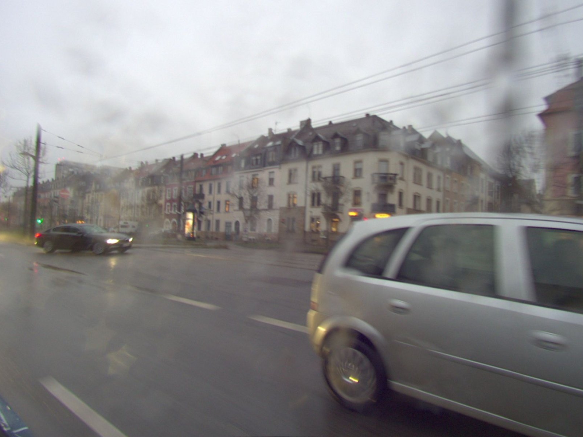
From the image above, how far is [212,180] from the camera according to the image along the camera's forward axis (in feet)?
214

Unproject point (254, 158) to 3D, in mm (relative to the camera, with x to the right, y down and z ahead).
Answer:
(-6049, -9452, 58839)

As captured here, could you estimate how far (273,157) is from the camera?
5590 cm

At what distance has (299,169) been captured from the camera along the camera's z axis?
169ft

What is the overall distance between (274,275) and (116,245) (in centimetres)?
1055

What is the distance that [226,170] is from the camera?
64.3 m

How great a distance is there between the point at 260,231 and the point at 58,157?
3591 cm

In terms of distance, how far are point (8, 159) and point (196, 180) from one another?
41.3 meters

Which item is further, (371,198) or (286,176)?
(286,176)

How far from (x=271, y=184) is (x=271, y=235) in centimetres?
752

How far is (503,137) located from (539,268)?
3.83 meters

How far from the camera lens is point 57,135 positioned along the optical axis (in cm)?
2195

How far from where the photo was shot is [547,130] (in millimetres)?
32299

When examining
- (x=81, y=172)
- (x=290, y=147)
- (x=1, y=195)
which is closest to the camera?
(x=81, y=172)

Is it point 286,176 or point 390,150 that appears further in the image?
point 286,176

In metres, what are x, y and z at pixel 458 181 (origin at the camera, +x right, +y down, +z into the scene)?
(27.17, -5.86, 60.13)

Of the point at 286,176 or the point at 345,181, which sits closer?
the point at 345,181

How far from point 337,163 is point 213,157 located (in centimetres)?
3352

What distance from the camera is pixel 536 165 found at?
26.6 metres

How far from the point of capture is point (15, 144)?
2813cm

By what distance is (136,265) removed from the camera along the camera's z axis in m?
13.5

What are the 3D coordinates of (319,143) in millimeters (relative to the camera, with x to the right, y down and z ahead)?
(3757, -9928, 49714)

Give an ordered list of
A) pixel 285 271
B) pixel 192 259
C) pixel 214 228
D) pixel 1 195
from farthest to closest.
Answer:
pixel 214 228 > pixel 1 195 > pixel 192 259 > pixel 285 271
